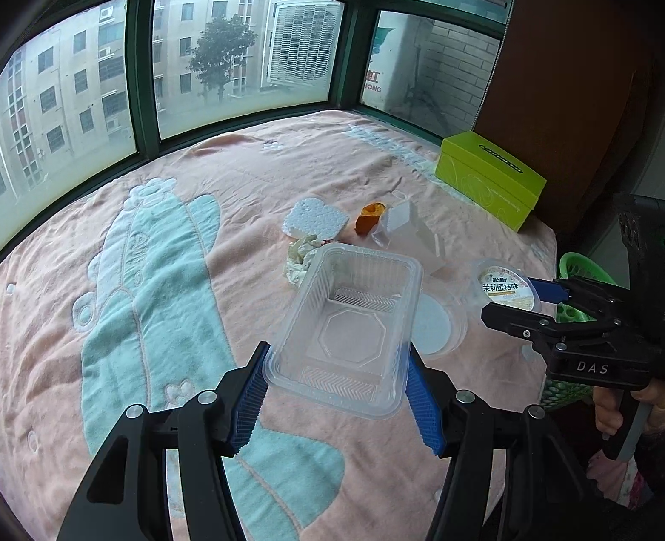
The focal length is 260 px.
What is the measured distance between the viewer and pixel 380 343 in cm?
13.5

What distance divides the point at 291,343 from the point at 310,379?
2.2cm

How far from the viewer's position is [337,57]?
62.9 centimetres

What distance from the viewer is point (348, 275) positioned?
6.23 inches

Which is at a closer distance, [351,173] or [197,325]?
[197,325]

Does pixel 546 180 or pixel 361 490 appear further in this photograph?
pixel 546 180

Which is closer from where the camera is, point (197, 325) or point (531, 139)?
point (197, 325)

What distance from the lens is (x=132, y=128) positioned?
35.7cm

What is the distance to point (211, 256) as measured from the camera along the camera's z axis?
0.26 metres

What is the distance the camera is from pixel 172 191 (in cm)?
34.4

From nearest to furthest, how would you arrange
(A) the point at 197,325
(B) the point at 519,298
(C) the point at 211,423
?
(C) the point at 211,423, (B) the point at 519,298, (A) the point at 197,325

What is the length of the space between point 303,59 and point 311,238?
2.182 ft

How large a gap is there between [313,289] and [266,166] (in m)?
0.34

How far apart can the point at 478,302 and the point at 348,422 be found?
136 millimetres

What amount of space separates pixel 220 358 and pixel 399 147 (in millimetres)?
579

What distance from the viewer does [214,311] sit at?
0.23m

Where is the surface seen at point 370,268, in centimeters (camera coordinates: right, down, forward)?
(2.3, -0.1, 15.6)

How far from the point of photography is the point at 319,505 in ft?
0.42

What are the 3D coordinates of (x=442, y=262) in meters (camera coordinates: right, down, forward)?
(0.119, -0.009, 0.268)

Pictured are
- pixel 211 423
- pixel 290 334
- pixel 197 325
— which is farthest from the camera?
pixel 197 325

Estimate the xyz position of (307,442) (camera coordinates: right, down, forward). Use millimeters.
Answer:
(-18, 126, 162)

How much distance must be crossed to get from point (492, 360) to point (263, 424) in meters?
0.23

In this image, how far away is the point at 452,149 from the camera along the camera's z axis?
0.42 m
